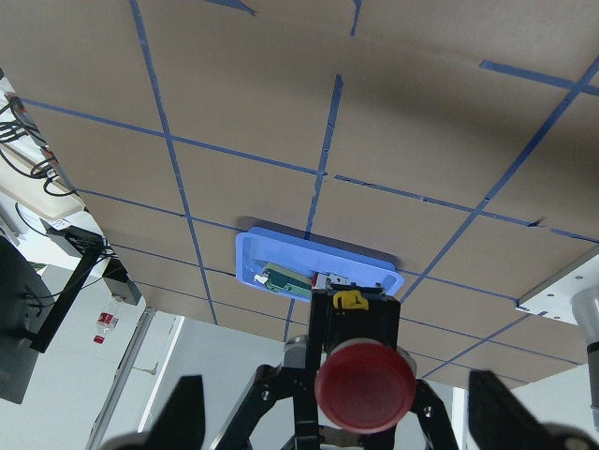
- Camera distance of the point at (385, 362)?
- 0.176 m
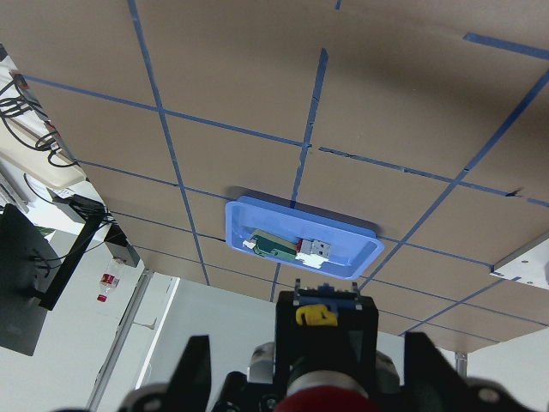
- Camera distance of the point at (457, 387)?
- 0.112 m
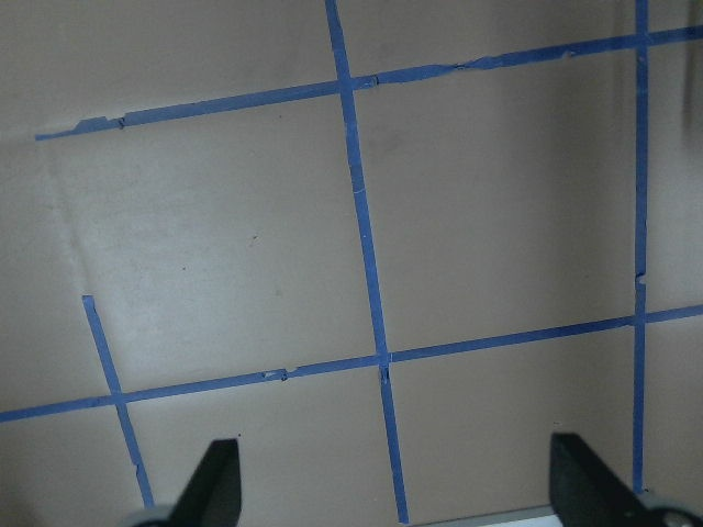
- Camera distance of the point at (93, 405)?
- 0.465 m
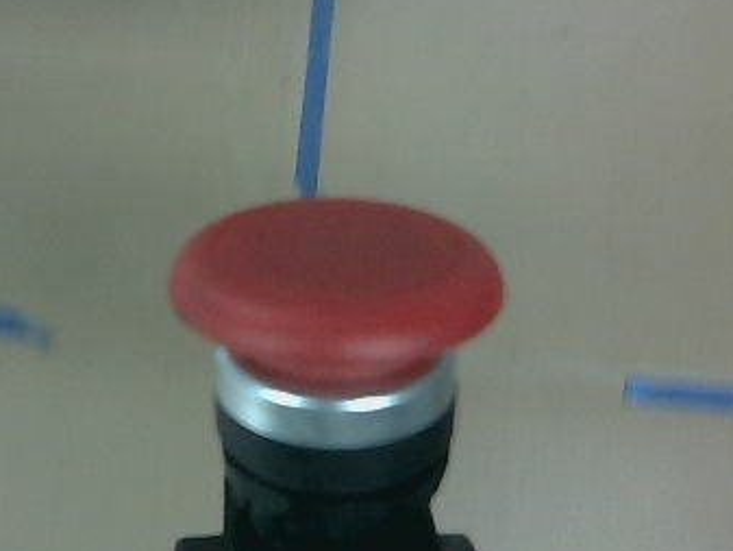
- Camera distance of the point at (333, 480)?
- 0.123 m
